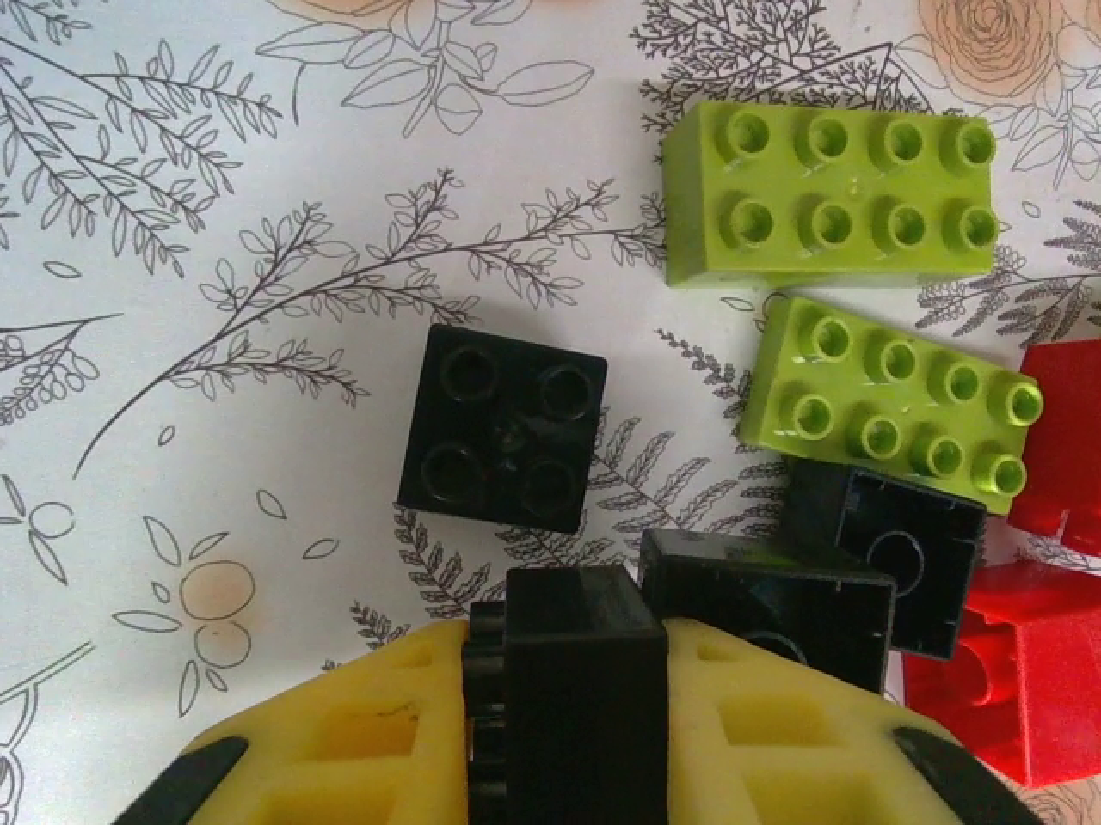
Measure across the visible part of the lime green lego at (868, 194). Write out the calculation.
True size: about 6.5 cm
Edges: (666, 194), (990, 194)
Size in the image = 990 - 666 = 324 px
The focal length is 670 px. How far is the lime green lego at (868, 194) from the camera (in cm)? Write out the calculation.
Distance from the camera = focal length * true size / size in the image = 670 * 6.5 / 324 = 13.4 cm
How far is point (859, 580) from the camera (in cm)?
9.8
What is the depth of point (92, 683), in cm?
11.8
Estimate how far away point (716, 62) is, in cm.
14.3
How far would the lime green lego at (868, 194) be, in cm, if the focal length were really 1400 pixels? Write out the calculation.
Distance from the camera = focal length * true size / size in the image = 1400 * 6.5 / 324 = 28.1 cm
